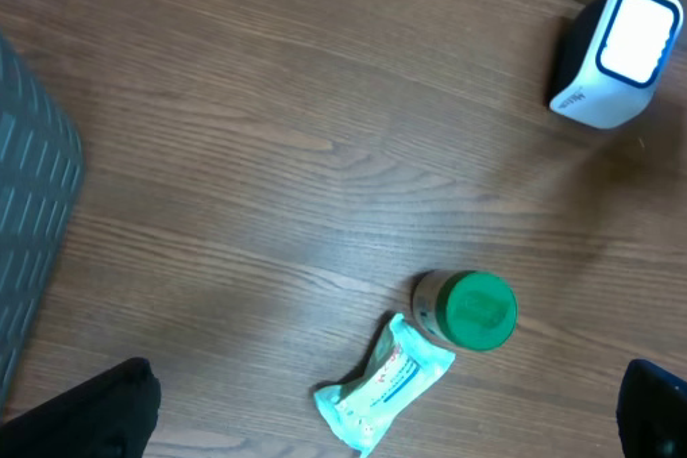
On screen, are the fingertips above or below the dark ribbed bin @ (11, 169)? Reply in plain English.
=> In the photo, the fingertips are below the dark ribbed bin @ (11, 169).
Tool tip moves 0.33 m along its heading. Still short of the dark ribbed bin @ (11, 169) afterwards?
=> no
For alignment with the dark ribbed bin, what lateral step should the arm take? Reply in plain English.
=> From here, 0.209 m left.
